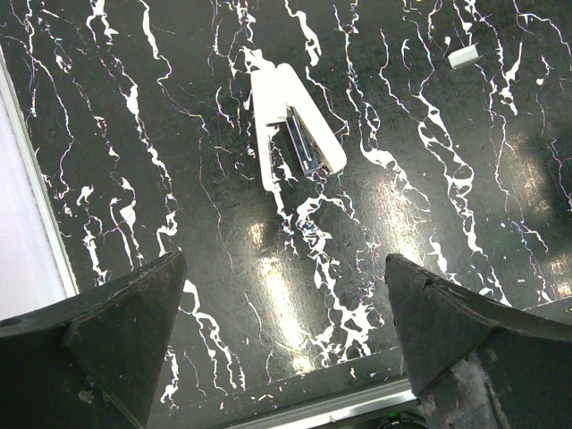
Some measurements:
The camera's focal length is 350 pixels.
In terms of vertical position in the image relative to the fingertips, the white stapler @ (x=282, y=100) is further up.
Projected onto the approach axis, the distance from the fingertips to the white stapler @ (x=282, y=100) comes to 188 millimeters.
